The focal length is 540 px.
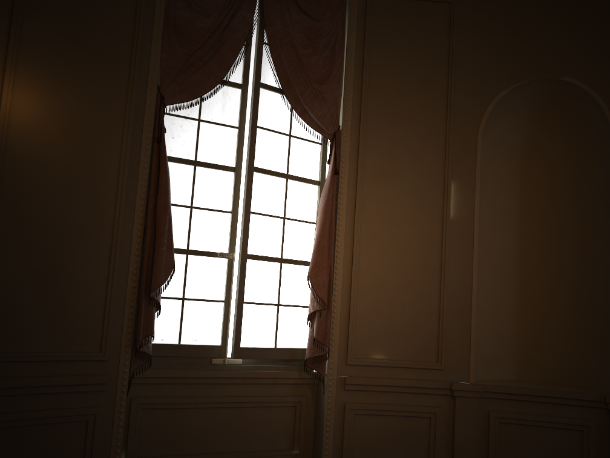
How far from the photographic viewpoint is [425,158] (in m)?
3.98

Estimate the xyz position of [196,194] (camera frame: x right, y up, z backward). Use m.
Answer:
(-0.75, 0.24, -3.78)

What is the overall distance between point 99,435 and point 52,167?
5.03ft

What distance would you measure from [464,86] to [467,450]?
8.68 feet

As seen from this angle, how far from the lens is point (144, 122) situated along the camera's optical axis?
3.43 m

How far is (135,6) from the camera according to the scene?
3474 millimetres

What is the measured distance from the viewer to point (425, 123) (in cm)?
402

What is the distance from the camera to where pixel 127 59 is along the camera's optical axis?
11.2 feet

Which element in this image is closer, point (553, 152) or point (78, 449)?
point (78, 449)

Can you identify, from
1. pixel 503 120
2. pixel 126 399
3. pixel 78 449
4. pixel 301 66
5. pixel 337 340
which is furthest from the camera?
pixel 503 120

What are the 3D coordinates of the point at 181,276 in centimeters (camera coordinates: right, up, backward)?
(-84, -32, -367)

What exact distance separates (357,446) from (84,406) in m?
1.79

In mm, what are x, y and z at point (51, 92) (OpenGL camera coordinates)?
(-1412, 760, -3113)

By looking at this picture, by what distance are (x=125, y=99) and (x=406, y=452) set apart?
2.98 metres

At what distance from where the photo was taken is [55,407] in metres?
2.98

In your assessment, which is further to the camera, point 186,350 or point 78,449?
point 186,350

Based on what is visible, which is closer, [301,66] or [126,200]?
[126,200]

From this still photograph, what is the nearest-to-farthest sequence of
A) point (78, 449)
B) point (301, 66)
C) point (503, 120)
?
1. point (78, 449)
2. point (301, 66)
3. point (503, 120)

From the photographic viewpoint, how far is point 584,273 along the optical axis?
155 inches

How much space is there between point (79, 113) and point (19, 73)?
1.15ft

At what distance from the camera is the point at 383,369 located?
12.3 feet

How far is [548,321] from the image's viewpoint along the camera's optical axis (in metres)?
4.06

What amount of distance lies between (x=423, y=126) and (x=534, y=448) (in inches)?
95.1
